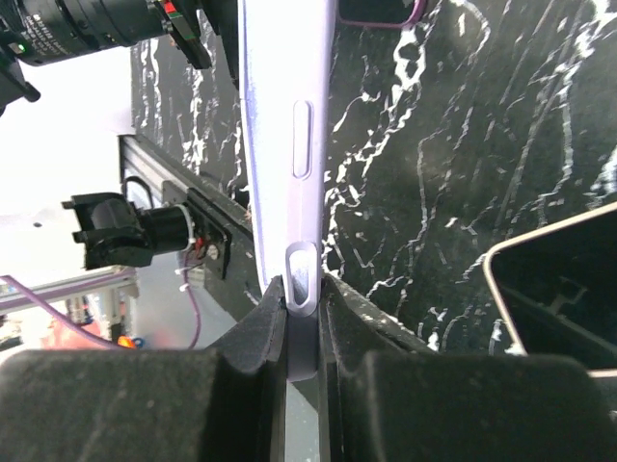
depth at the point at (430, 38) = 228 mm
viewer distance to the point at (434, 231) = 248 mm
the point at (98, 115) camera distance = 664 mm
